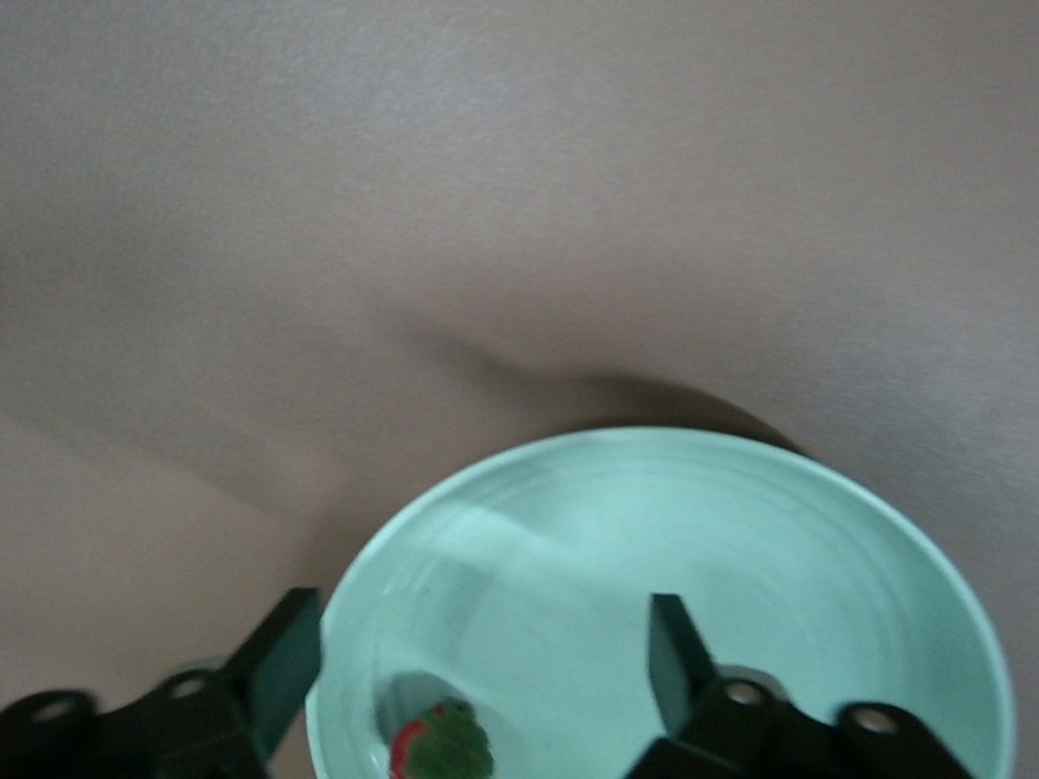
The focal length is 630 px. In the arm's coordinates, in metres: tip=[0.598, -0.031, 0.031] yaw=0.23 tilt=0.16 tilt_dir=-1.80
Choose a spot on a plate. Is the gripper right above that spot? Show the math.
Plate: at (499, 596)
Going straight down, the gripper lands at: (498, 573)
Error right in the picture ≈ 0.000 m
Error up in the picture ≈ -0.008 m
Picture right, in the arm's axes = (cos(yaw), sin(yaw)) = (cos(0.23), sin(0.23)) = (0.974, 0.228)
Picture up, in the arm's axes = (-sin(yaw), cos(yaw)) = (-0.228, 0.974)
Move = error right * picture right + error up * picture up = 0.000 * (0.974, 0.228) + (-0.008) * (-0.228, 0.974) = (0.002, -0.008) m
Goal = tip + move = (0.598, -0.031) + (0.002, -0.008) = (0.600, -0.039) m
Length of the move = sqrt(0.002^2 + (-0.008)^2) = 0.008 m
Lined up (within 0.02 m)? 0.008 < 0.02, so yes
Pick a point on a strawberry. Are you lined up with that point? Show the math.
Strawberry: at (442, 745)
Going straight down, the gripper lands at: (498, 573)
Error right in the picture ≈ -0.017 m
Error up in the picture ≈ -0.049 m
Picture right, in the arm's axes = (cos(yaw), sin(yaw)) = (cos(0.23), sin(0.23)) = (0.974, 0.228)
Picture up, in the arm's axes = (-sin(yaw), cos(yaw)) = (-0.228, 0.974)
Move = error right * picture right + error up * picture up = -0.017 * (0.974, 0.228) + (-0.049) * (-0.228, 0.974) = (-0.005, -0.052) m
Goal = tip + move = (0.598, -0.031) + (-0.005, -0.052) = (0.593, -0.083) m
Length of the move = sqrt((-0.005)^2 + (-0.052)^2) = 0.052 m
Lined up (within 0.02 m)? 0.052 >= 0.02, so no
